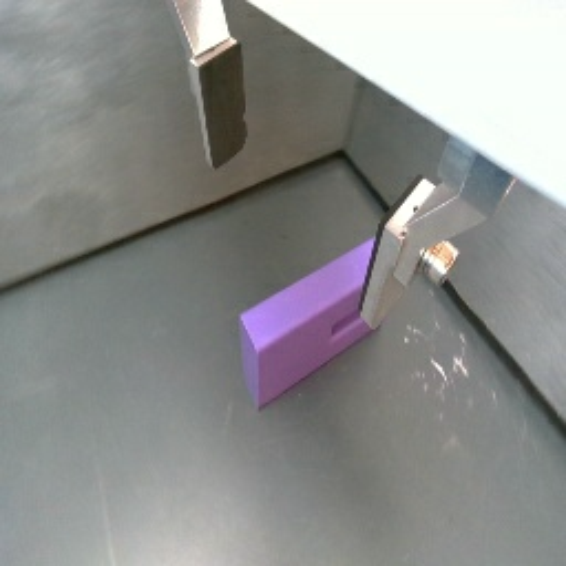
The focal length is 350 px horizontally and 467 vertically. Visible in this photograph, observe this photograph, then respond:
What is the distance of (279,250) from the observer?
0.276 m

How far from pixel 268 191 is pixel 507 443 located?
22.4 cm

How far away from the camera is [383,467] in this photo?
196 millimetres

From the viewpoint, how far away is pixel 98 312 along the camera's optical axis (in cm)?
24.1

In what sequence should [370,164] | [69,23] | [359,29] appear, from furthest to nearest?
1. [370,164]
2. [69,23]
3. [359,29]

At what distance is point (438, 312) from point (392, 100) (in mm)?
151

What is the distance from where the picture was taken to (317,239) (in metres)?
0.283

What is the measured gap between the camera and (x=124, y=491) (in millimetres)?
185

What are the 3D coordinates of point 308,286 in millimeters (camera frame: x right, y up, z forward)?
(18, -1, 191)

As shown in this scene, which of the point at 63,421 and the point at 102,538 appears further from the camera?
the point at 63,421

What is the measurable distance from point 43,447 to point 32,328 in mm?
69

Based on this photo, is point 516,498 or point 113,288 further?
point 113,288

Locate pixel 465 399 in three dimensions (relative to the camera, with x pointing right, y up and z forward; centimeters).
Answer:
(12.1, -5.6, 21.9)

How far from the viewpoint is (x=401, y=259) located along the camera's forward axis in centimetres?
10.1

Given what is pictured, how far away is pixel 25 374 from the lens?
21.6 centimetres

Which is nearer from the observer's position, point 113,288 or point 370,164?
point 113,288

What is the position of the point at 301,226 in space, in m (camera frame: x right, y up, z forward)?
(0.021, 0.035, 0.290)

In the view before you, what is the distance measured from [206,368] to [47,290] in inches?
5.10

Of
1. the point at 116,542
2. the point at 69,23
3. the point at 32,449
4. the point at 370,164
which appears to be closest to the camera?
the point at 116,542

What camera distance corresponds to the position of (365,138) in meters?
0.319

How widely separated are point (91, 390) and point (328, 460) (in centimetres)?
14.8

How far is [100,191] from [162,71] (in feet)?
0.275

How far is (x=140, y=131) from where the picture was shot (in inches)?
10.36
